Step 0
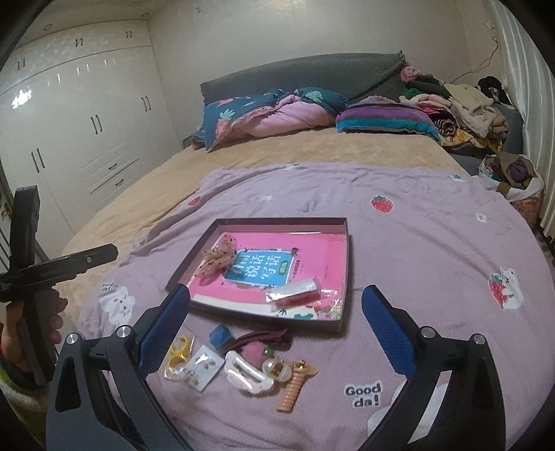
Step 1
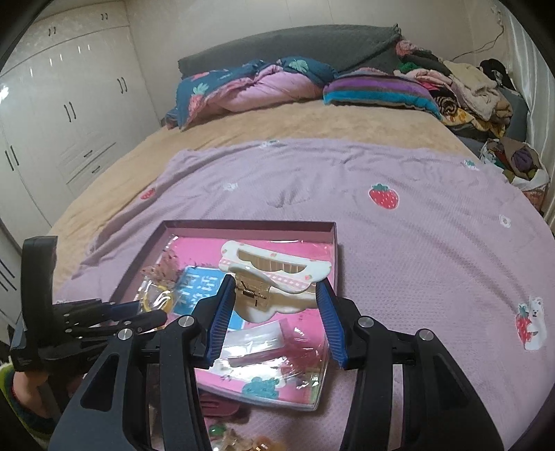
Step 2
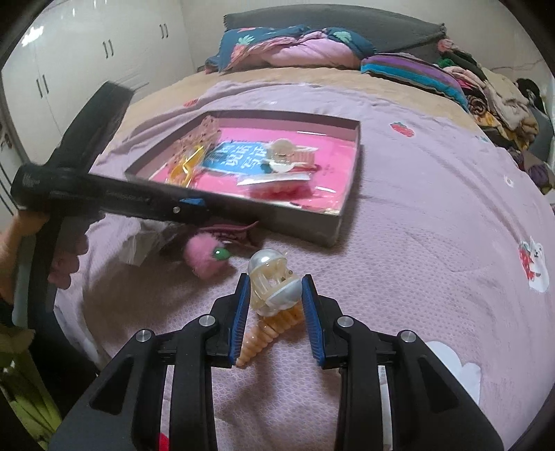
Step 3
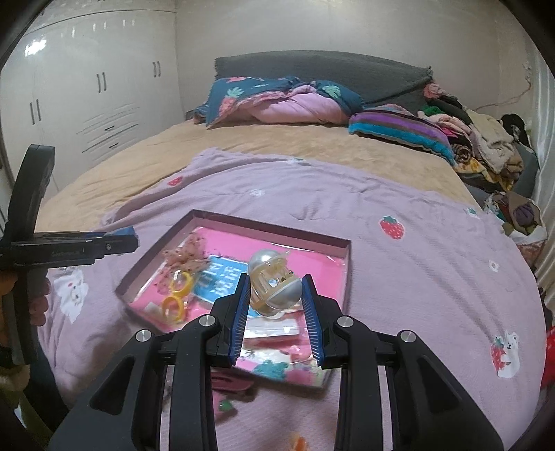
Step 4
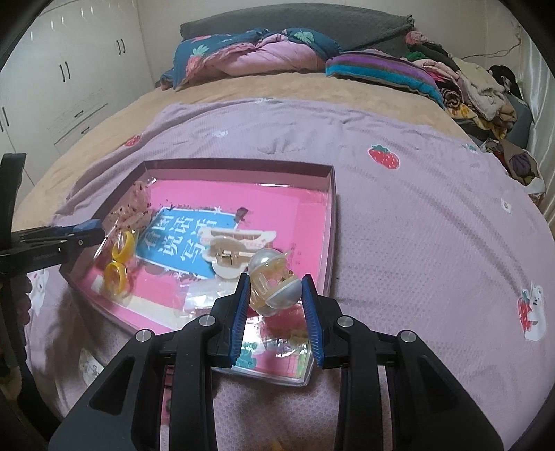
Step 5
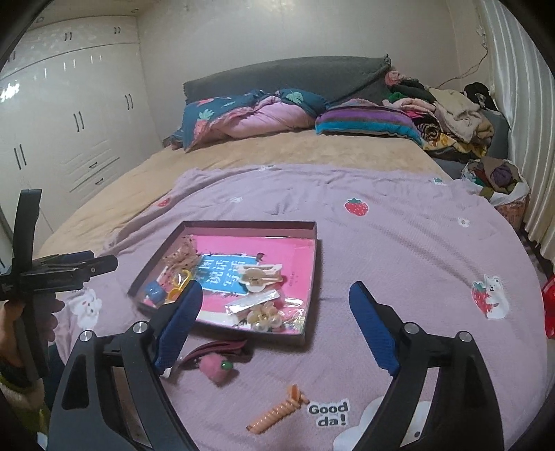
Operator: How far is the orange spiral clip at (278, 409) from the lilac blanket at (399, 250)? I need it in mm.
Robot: ~324 millimetres
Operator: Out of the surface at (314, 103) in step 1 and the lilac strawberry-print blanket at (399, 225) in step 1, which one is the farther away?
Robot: the surface at (314, 103) in step 1
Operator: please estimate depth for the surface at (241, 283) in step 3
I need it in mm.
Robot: ~111 millimetres
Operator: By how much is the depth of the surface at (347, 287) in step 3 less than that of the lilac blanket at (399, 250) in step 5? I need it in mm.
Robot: 79 millimetres
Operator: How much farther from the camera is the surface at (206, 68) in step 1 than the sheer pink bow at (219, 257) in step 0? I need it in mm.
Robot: 1191 millimetres
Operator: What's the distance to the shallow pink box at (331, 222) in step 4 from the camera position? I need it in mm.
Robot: ~193 millimetres
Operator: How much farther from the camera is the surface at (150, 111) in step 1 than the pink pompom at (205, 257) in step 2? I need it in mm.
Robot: 1992 millimetres
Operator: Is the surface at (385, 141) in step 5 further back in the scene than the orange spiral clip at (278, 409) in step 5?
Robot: yep
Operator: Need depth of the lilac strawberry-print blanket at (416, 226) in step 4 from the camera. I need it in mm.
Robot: ~214 millimetres
